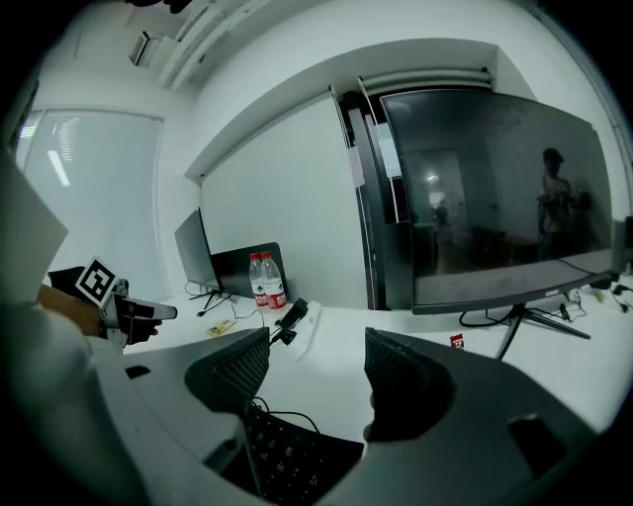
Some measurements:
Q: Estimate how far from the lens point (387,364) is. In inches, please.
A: approximately 2.5 in
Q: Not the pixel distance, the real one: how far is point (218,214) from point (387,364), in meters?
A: approximately 1.247 m
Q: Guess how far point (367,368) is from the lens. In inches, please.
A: approximately 3.3 in
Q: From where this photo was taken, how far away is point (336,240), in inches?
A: approximately 24.7 in
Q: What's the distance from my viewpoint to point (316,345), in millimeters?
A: approximately 313 mm
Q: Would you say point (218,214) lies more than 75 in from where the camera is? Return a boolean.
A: false
